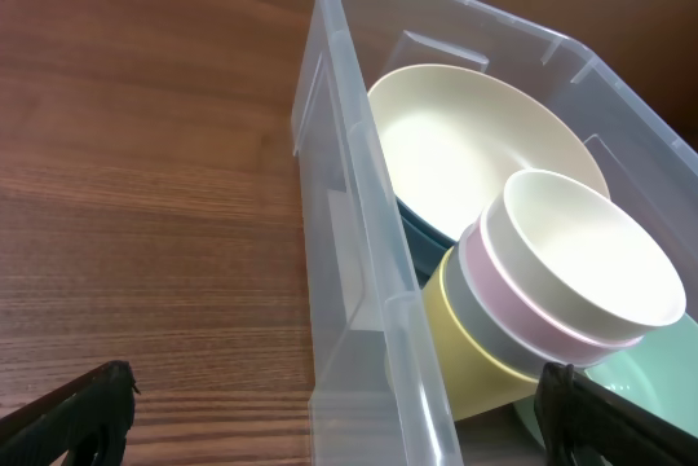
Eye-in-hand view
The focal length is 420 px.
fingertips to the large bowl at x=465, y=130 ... 33cm
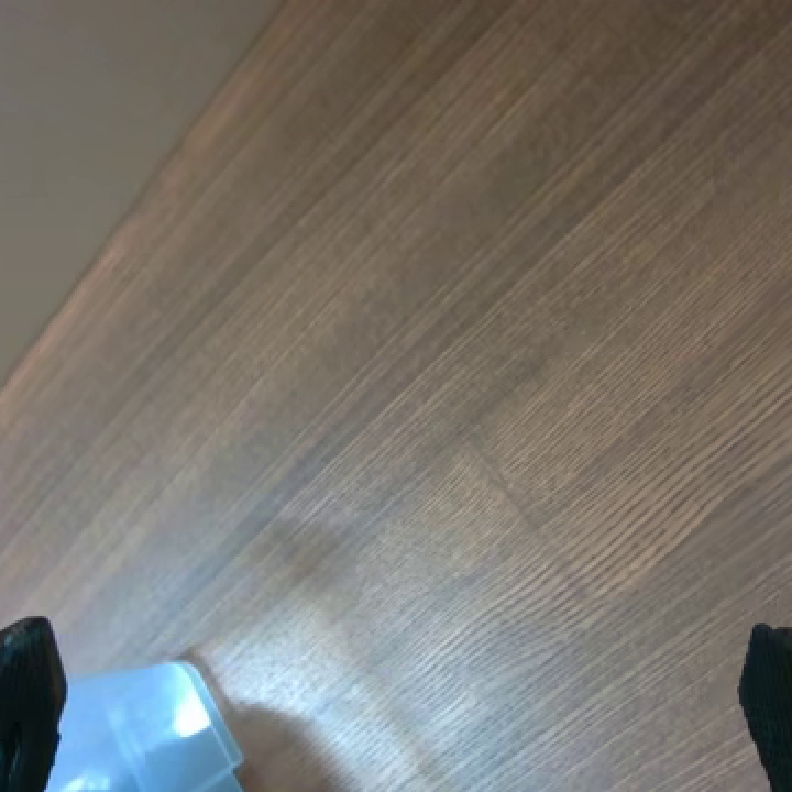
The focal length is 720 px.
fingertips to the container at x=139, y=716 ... 39cm
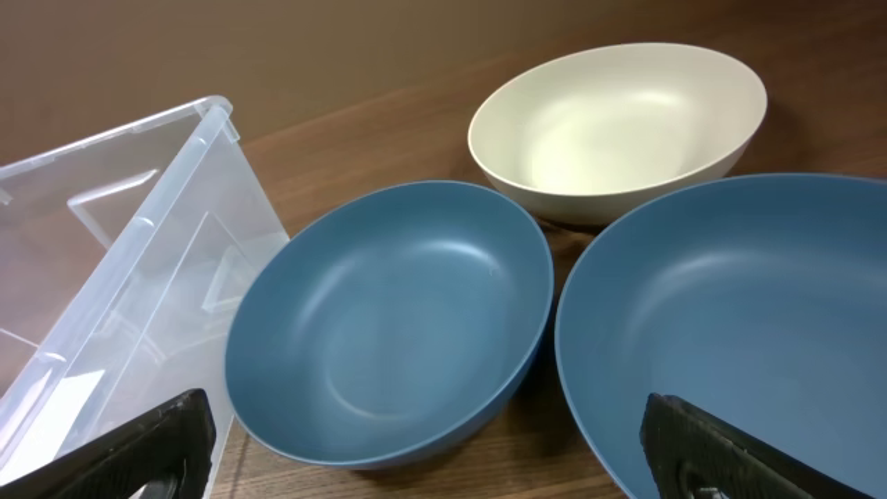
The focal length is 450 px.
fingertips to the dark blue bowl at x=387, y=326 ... 21cm
